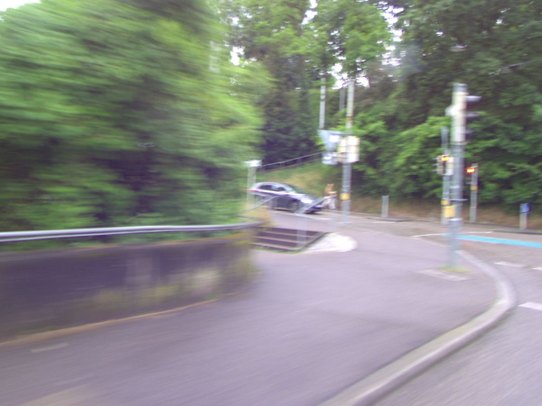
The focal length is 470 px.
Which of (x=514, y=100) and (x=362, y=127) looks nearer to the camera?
(x=514, y=100)

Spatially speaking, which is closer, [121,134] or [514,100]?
[121,134]

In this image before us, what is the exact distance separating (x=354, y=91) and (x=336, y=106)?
25.2ft

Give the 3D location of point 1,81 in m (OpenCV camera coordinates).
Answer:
(-2.47, -1.07, 3.95)

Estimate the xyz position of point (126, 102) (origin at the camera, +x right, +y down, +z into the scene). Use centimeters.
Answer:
(-173, -116, 538)

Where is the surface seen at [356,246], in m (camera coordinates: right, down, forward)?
(1.83, 0.91, 10.61)

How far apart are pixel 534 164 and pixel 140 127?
27.1 metres

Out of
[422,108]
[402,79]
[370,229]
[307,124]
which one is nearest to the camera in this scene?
[370,229]

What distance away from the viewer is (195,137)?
601 centimetres

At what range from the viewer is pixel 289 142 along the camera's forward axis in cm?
4181

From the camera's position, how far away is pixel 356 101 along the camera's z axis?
118 feet

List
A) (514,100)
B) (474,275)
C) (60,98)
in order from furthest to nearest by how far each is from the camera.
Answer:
(514,100), (474,275), (60,98)

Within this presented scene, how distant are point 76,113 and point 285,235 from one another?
33.9ft

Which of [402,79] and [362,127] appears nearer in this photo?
[362,127]

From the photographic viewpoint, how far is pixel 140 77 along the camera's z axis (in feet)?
15.8

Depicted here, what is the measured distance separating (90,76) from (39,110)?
686mm

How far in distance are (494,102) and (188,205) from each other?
27.1 m

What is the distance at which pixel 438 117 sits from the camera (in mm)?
28958

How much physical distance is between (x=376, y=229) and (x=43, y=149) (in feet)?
41.6

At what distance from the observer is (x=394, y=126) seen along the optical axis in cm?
3447

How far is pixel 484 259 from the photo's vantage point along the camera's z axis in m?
10.4

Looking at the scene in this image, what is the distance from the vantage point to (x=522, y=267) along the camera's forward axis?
9593 mm

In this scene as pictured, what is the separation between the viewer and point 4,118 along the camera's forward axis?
12.8 ft
